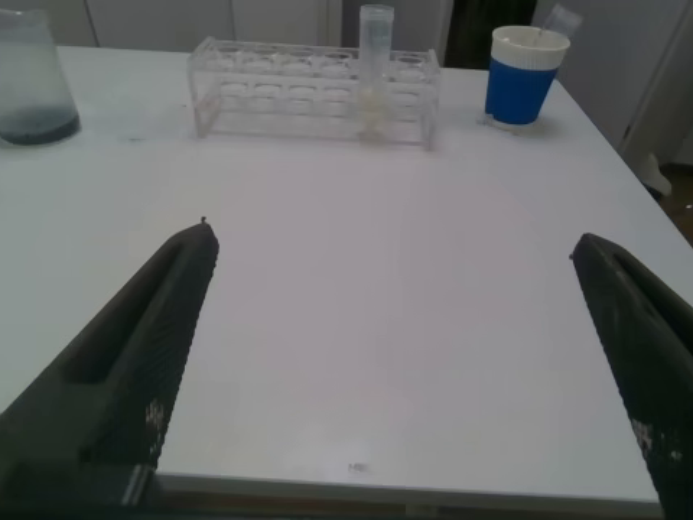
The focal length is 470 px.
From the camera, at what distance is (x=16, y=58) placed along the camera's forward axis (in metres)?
0.41

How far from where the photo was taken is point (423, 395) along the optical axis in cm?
25.7

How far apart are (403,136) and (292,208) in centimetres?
16.6

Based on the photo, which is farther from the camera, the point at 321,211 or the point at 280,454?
the point at 321,211

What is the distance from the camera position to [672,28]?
4.316ft

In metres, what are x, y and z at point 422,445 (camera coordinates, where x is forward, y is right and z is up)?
(0.235, 0.039, -0.094)

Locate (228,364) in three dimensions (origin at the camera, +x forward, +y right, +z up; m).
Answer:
(0.270, -0.067, -0.060)

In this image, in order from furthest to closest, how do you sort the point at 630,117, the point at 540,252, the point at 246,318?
the point at 630,117
the point at 540,252
the point at 246,318

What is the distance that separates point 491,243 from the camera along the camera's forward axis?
361 mm

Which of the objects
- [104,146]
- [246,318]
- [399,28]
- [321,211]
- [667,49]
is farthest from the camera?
[667,49]

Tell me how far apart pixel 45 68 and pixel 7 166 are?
0.10 meters

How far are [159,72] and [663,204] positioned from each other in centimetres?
173.2

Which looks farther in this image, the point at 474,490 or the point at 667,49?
the point at 667,49

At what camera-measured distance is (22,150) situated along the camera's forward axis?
44.8cm

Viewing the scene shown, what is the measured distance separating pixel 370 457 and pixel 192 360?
0.12 meters

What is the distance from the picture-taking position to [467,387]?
0.26 meters

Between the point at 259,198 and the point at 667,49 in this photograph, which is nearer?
the point at 259,198

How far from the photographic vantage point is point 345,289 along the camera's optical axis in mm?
318

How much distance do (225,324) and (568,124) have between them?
1.482 ft

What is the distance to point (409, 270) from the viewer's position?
335 millimetres

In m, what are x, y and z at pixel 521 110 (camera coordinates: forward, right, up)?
(0.498, 0.188, 0.160)

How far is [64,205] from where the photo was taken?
38.3 cm

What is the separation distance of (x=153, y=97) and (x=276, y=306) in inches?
14.61
